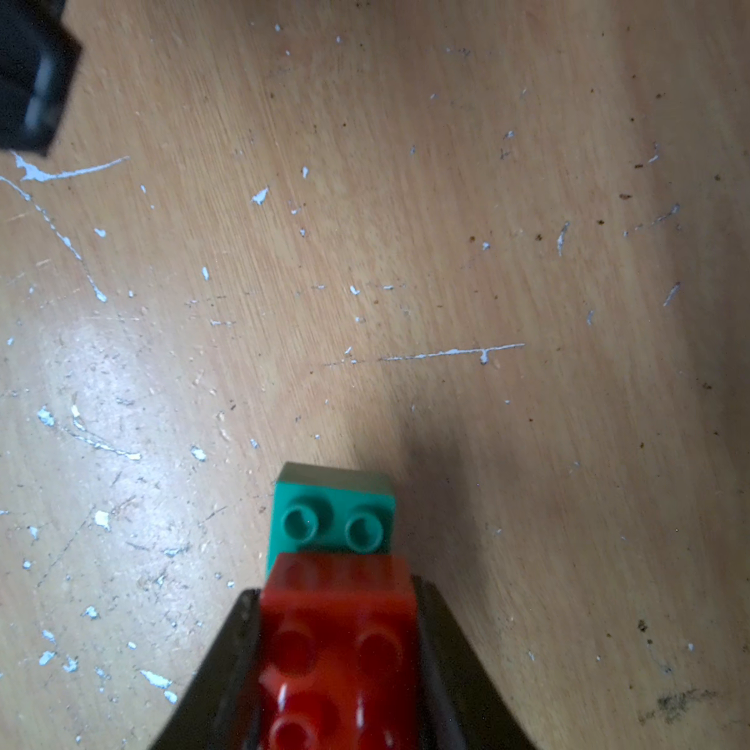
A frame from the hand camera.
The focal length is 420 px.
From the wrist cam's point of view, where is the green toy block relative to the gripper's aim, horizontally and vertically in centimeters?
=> The horizontal and vertical correction to target the green toy block is 0.3 centimetres right and 1.4 centimetres up.
